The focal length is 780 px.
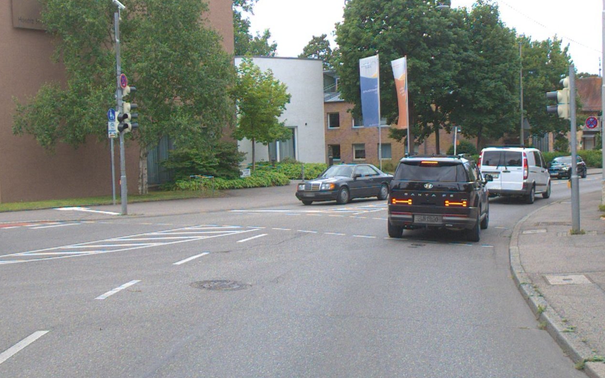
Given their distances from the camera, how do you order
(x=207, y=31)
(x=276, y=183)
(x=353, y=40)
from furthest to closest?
1. (x=353, y=40)
2. (x=276, y=183)
3. (x=207, y=31)

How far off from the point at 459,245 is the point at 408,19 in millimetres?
35114

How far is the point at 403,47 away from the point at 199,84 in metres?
22.5

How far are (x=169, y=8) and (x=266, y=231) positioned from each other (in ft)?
46.4

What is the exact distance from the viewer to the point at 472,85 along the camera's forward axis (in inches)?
2050

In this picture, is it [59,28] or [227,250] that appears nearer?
[227,250]

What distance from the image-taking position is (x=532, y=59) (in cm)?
6329

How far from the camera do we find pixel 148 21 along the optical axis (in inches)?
1149

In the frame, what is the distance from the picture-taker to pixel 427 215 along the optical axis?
15.2m

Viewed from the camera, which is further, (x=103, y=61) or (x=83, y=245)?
(x=103, y=61)

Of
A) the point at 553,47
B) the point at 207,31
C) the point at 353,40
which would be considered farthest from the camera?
the point at 553,47

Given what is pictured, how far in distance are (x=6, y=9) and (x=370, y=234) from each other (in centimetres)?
1974

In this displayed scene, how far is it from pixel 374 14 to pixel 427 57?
4.69 m

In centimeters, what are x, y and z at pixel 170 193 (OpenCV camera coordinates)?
(-581, 16, 3395)

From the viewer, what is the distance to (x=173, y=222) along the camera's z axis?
20096 millimetres

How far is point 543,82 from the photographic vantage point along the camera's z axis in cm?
6310

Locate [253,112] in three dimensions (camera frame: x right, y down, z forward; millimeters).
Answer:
(-2393, -3538, 37598)

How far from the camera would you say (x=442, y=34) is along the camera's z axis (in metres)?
50.2

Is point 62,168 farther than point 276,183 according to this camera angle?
No

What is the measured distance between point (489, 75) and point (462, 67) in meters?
1.93

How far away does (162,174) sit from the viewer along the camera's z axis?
122 feet

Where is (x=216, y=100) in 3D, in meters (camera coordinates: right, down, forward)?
(-3.31, -3.21, 29.63)

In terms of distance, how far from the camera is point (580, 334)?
23.3 ft
